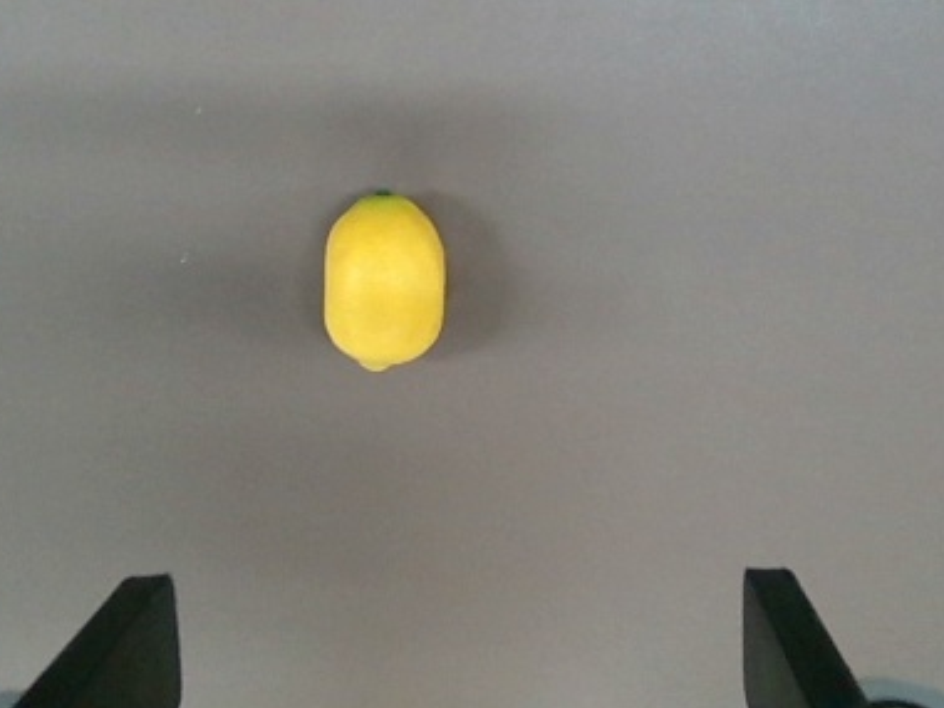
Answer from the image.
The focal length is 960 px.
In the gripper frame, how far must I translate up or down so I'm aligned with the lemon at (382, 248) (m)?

0.021 up

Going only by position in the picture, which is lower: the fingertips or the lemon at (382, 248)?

the fingertips

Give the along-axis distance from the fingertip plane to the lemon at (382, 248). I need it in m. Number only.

0.294

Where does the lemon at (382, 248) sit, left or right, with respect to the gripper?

left

